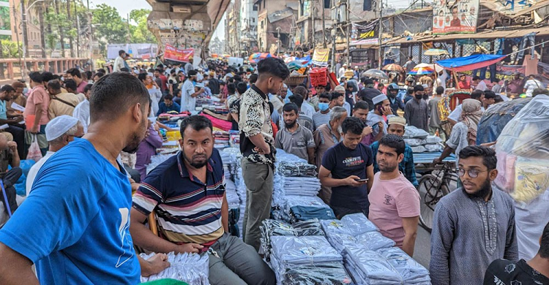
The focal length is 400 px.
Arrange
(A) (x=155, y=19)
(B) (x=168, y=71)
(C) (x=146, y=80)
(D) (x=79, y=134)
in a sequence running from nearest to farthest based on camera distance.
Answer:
1. (D) (x=79, y=134)
2. (C) (x=146, y=80)
3. (B) (x=168, y=71)
4. (A) (x=155, y=19)

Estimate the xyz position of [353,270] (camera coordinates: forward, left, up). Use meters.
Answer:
(2.64, -0.53, -0.85)

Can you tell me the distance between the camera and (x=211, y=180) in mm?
3148

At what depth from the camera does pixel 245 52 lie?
66.6m

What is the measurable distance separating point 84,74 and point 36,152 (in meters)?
5.19

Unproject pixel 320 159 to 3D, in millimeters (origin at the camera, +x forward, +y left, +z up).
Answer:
(5840, -675, -254)

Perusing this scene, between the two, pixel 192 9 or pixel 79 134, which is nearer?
pixel 79 134

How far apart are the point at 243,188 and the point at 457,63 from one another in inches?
483

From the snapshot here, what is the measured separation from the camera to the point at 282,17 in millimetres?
63344

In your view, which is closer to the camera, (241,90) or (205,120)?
(205,120)

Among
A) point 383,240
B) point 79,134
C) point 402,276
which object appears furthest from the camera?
point 79,134

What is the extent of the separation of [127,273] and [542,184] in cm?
374

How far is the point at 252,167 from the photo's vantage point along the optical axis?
399 centimetres

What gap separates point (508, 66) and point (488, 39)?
2.13 metres

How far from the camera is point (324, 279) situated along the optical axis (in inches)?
97.5

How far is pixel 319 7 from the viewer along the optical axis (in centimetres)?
4834

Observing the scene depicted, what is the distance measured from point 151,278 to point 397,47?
2508 cm

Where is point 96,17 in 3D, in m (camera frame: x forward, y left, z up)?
(72.12, 32.48, 22.88)

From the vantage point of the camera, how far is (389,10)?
3881 centimetres

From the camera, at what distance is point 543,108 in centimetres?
385

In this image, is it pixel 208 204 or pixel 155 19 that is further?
pixel 155 19

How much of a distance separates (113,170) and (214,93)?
1348 centimetres

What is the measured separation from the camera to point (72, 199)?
1314 mm
